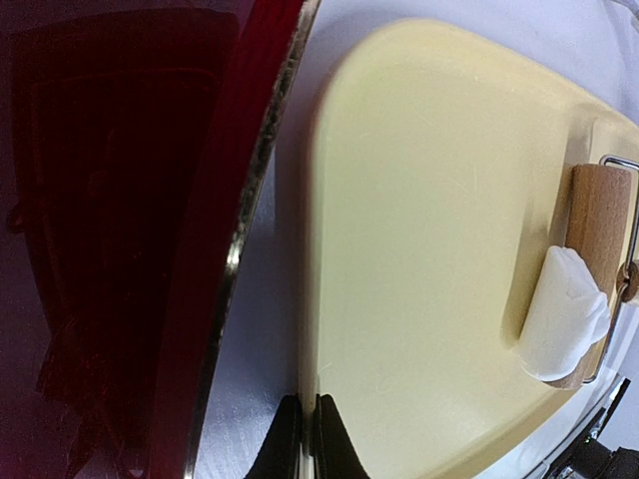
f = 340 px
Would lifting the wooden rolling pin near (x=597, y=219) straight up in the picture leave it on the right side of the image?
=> Yes
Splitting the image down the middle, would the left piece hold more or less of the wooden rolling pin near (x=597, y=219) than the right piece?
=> Less
